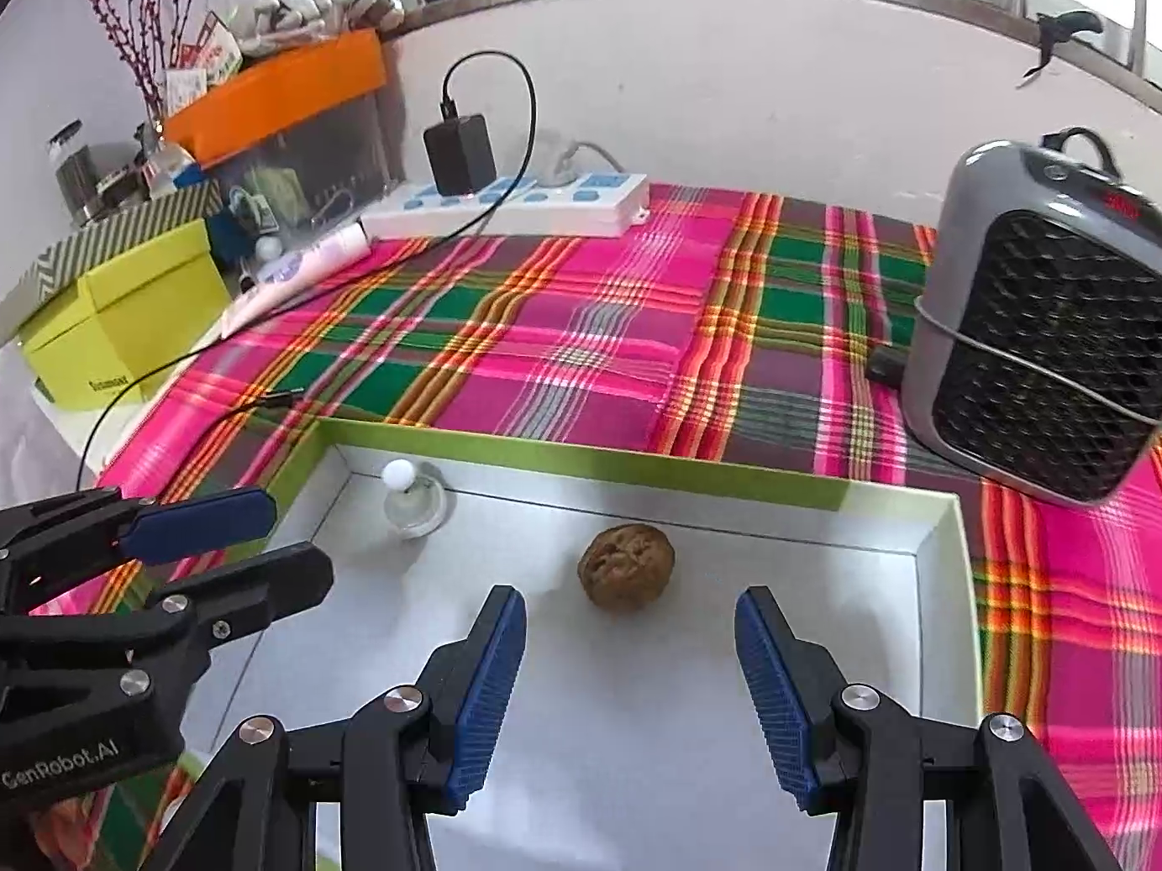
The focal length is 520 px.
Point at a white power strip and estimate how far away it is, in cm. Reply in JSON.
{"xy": [512, 202], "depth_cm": 34.4}
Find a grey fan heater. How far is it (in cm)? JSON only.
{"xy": [1059, 324], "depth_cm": 12.0}
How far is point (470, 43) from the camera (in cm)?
39.0
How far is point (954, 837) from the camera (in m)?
0.06
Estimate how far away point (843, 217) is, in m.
0.35
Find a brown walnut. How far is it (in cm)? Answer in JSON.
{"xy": [626, 565], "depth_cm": 14.9}
